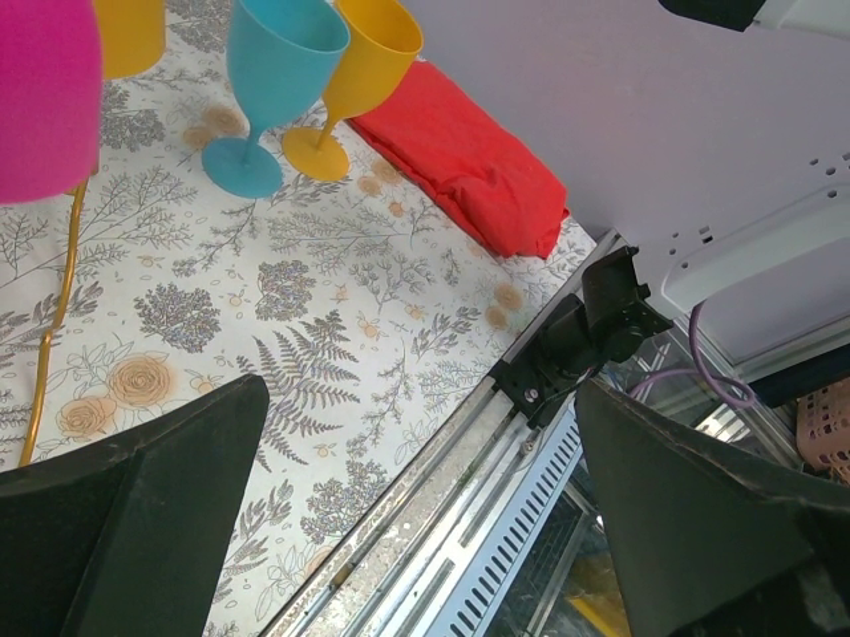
Toward which side of the picture must the gold rack leg at (x=33, y=417) be pushed to come into line with the gripper?
right

Left or right: which way does the gold rack leg at (x=33, y=417) travel to reach the floral cloth at (x=340, y=291) in this shot?
right

In camera depth, does carrying the floral cloth at (x=340, y=291) to the gold rack leg at (x=33, y=417) take it farther from the lens or closer to the lens?
closer

Within the camera frame, is the floral cloth at (x=340, y=291) situated up or down from the gold rack leg at (x=33, y=417)?
up

